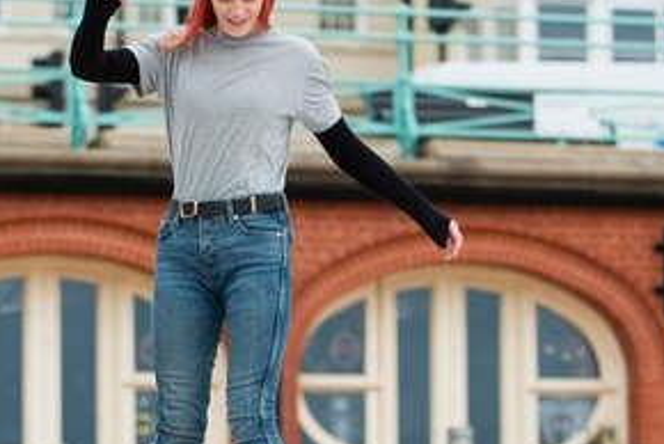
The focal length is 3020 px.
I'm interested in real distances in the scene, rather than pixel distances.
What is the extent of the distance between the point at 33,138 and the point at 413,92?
3218 millimetres

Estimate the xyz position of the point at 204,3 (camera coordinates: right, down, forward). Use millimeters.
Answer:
(-356, -613, 8474)

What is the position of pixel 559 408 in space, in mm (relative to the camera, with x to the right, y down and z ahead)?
(1944, 1594, 25834)

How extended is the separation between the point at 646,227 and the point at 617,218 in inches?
10.7

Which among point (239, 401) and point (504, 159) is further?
point (504, 159)

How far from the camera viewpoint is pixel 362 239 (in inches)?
982

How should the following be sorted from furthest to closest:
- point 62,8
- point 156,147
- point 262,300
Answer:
1. point 62,8
2. point 156,147
3. point 262,300

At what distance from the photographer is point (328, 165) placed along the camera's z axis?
967 inches

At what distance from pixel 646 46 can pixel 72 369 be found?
535cm

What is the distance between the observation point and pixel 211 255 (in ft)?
27.6

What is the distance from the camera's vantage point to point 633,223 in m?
25.6

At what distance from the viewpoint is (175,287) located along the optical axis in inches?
333

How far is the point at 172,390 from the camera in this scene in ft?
27.7

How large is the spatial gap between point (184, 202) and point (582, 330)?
17597 millimetres

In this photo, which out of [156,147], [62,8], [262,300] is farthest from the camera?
[62,8]

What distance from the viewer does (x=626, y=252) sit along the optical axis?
25547mm

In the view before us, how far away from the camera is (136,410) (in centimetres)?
2481

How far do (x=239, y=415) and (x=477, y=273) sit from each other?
1719 cm

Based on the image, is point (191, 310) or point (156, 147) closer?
point (191, 310)

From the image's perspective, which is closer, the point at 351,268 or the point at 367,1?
the point at 351,268

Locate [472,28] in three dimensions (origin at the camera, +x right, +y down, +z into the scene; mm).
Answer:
(1971, -2710, 42453)

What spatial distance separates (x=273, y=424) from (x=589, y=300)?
17.4m

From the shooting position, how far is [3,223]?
949 inches
